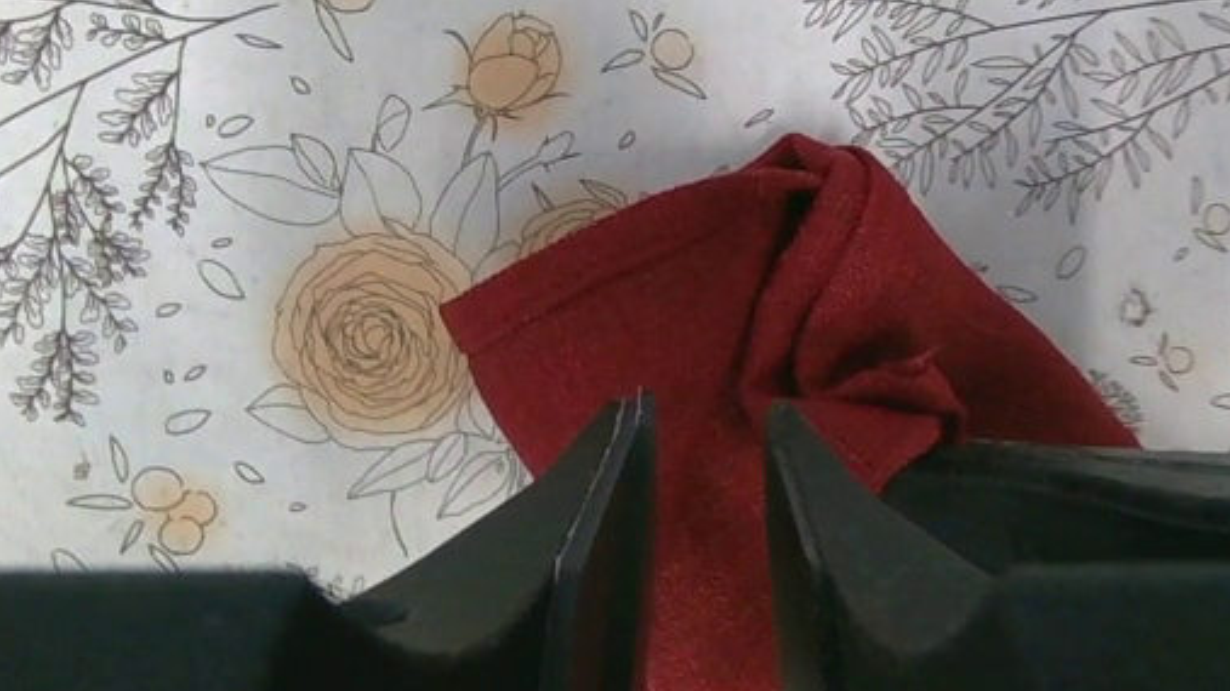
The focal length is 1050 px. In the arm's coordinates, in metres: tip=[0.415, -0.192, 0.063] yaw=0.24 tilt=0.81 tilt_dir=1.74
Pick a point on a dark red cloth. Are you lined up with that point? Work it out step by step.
Dark red cloth: at (767, 287)
Where the gripper would land, going straight down: (692, 378)
Offset right in the image ≈ 0.013 m
Offset up in the image ≈ 0.015 m
Image right, in the arm's axes = (cos(yaw), sin(yaw)) = (cos(0.24), sin(0.24)) = (0.971, 0.238)
Image up, in the arm's axes = (-sin(yaw), cos(yaw)) = (-0.238, 0.971)
Move = offset right × image right + offset up × image up = 0.013 × (0.971, 0.238) + 0.015 × (-0.238, 0.971) = (0.009, 0.018) m
New position = tip + move = (0.415, -0.192) + (0.009, 0.018) = (0.424, -0.174) m
Length of the move = √(0.009² + 0.018²) = 0.02012 m
Lined up (within 0.02 m)? 0.02012 ≥ 0.02, so no
